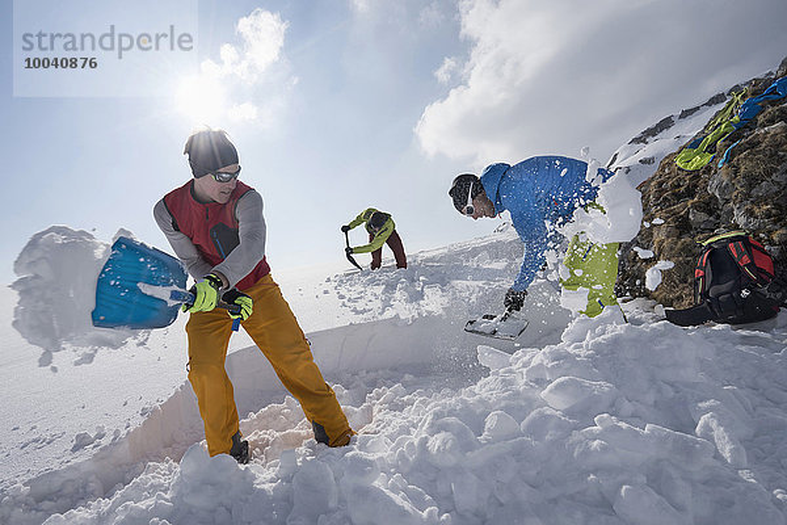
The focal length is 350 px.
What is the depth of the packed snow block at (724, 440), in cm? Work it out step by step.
Endpoints: (699, 418), (748, 464)
Actual size ~ 23.6 cm
Size in the image = sqrt((748 - 699)**2 + (464 - 418)**2) = 67 px
Distance = focal length * actual size / size in the image = 350 * 23.6 / 67 = 123.3 cm
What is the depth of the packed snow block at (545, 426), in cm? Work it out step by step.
Endpoints: (520, 424), (576, 424)
Actual size ~ 21.5 cm
Size in the image = 576 - 520 = 56 px
Distance = focal length * actual size / size in the image = 350 * 21.5 / 56 = 134.4 cm
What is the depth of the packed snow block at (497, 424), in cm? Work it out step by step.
Endpoints: (483, 427), (519, 427)
Actual size ~ 13.7 cm
Size in the image = 519 - 483 = 36 px
Distance = focal length * actual size / size in the image = 350 * 13.7 / 36 = 133.2 cm
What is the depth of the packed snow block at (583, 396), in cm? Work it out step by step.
Endpoints: (539, 394), (617, 394)
Actual size ~ 32.2 cm
Size in the image = 617 - 539 = 78 px
Distance = focal length * actual size / size in the image = 350 * 32.2 / 78 = 144.5 cm
